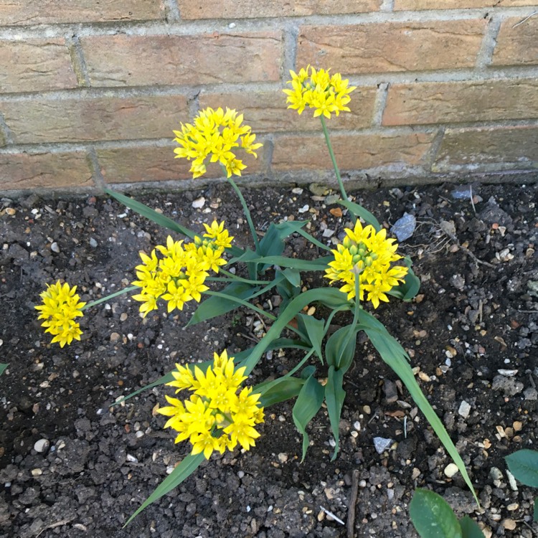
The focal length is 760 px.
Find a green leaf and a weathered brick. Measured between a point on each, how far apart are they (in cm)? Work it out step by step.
Green leaf: at (411, 383), depth: about 59.2 cm
Weathered brick: at (182, 58), depth: about 76.1 cm
Difference in the image plane: about 35.9 cm
Depth difference = 76.1 - 59.2 = 16.9 cm
Distance = sqrt(difference in the image plane^2 + depth difference^2) = sqrt(35.9^2 + 16.9^2) = 39.7 cm
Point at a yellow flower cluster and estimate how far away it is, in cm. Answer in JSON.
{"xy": [214, 408], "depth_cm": 55.0}
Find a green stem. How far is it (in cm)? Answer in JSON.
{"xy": [335, 164], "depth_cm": 68.8}
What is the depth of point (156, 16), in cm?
73.1
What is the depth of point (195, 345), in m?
0.778
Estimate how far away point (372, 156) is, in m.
0.861
